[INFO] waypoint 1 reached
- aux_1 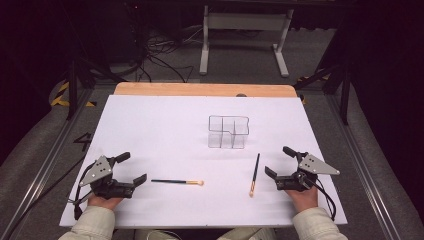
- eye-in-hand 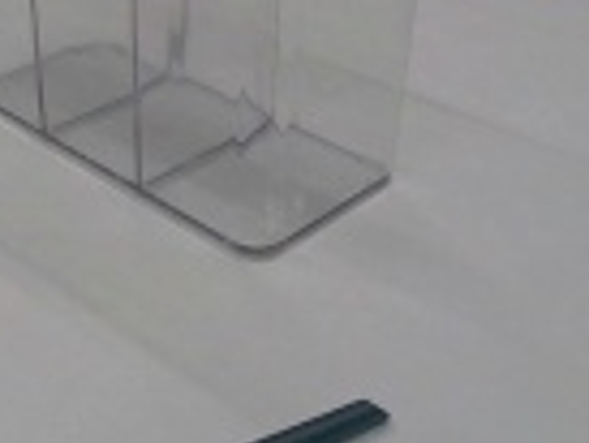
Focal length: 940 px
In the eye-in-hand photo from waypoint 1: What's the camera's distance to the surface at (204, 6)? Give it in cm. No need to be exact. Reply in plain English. I'd say 20 cm.
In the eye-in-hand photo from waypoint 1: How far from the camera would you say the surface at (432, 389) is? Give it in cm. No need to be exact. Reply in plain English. The camera is 20 cm from the surface at (432, 389).
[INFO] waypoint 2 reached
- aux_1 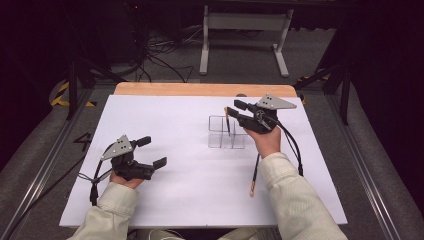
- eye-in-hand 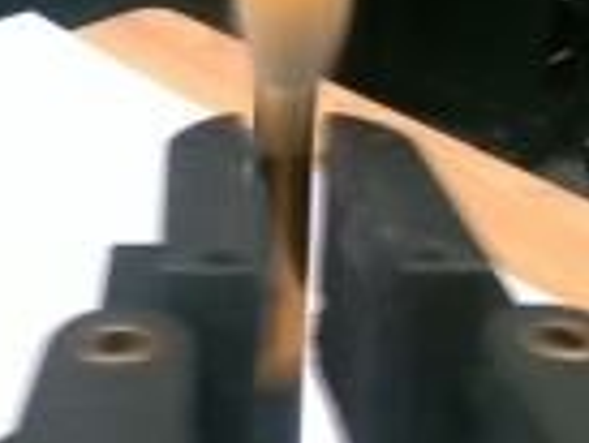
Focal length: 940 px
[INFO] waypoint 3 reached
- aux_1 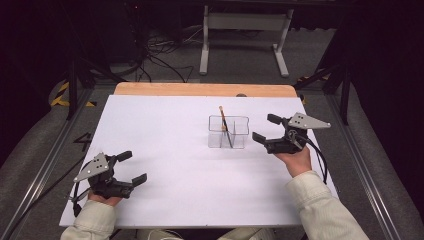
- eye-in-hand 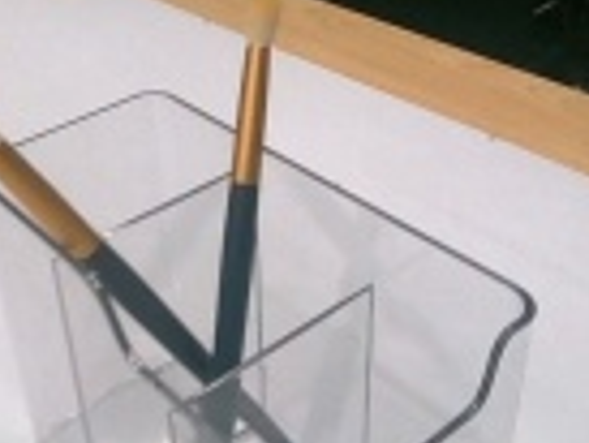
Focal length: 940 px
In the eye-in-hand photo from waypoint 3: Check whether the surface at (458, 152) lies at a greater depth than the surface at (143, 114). Yes.
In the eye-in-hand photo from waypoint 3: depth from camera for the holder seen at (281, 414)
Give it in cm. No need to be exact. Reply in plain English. That's 22 cm.
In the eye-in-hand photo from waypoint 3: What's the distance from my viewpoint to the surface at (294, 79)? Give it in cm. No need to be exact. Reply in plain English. It's 49 cm away.
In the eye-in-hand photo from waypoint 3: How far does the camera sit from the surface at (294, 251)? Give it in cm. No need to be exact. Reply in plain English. Roughly 24 cm from the viewpoint.
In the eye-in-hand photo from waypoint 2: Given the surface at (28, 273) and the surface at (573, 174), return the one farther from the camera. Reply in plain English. Farther: the surface at (573, 174)
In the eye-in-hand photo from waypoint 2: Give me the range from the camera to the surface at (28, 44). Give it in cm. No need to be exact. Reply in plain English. Somewhere near 56 cm.
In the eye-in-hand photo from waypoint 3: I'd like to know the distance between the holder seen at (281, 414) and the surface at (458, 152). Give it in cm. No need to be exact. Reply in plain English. It comes to 24 cm.
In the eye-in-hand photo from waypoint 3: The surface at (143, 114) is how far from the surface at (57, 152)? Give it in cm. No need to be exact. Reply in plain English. Somewhere around 3 cm.
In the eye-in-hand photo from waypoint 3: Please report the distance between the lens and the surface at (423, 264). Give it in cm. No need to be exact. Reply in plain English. Approximately 21 cm.
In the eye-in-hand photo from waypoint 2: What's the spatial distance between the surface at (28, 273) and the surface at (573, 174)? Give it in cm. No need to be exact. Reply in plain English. It's about 147 cm.
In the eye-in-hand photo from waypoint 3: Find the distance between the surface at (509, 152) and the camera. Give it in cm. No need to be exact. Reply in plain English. The camera is 43 cm from the surface at (509, 152).
